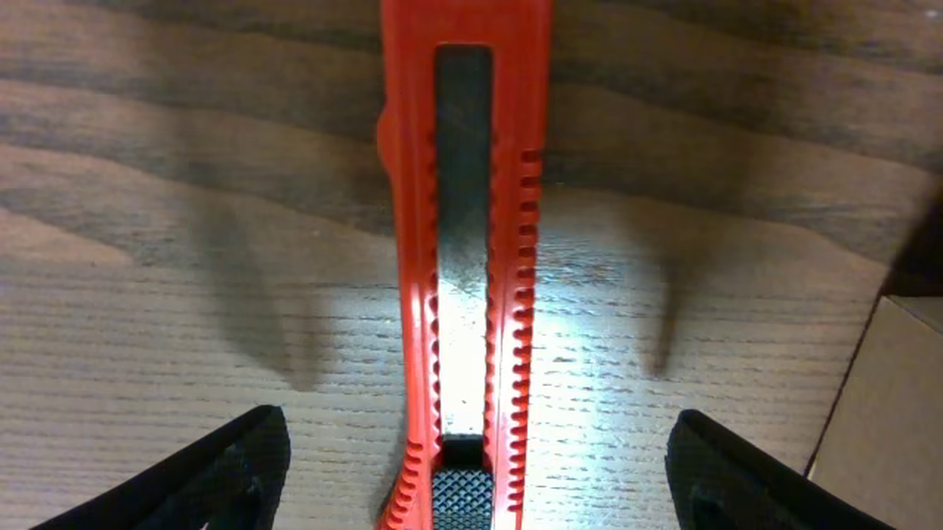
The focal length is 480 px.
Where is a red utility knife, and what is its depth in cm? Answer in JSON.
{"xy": [476, 39], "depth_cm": 7.1}
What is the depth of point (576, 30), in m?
0.078
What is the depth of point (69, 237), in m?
0.091
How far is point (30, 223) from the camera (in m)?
0.089
